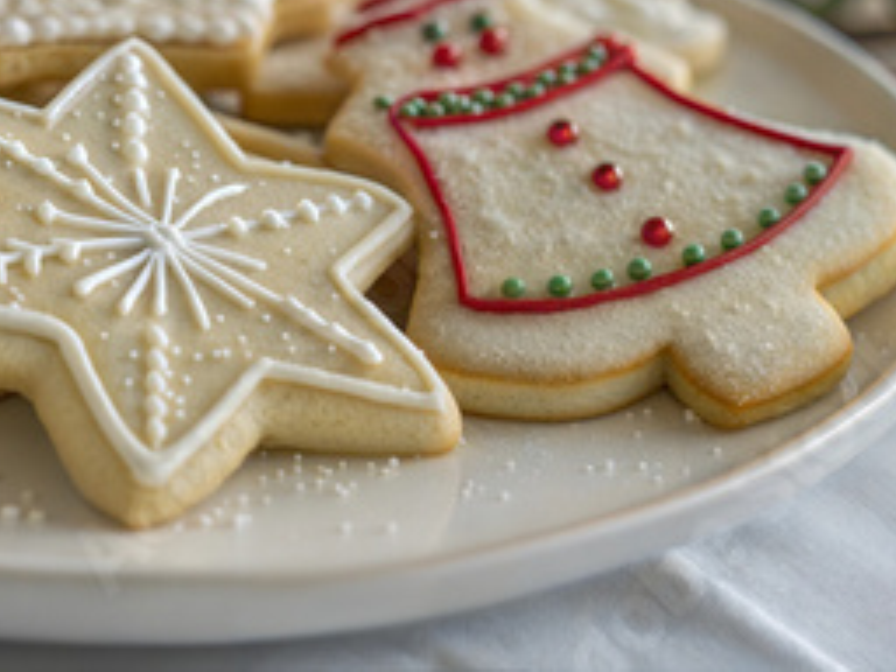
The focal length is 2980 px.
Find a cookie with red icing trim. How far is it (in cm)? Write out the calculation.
Pixel: (607, 215)
Edges: (341, 68), (845, 327)
Size in the image = √((845 - 341)² + (327 - 68)²) = 567 px
True size ≈ 7.8 cm
Distance from the camera = focal length × true size / size in the image = 2980 × 7.8 / 567 = 41.0 cm
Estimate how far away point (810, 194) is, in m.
0.41
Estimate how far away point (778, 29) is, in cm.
47.6
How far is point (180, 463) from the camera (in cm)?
36.5
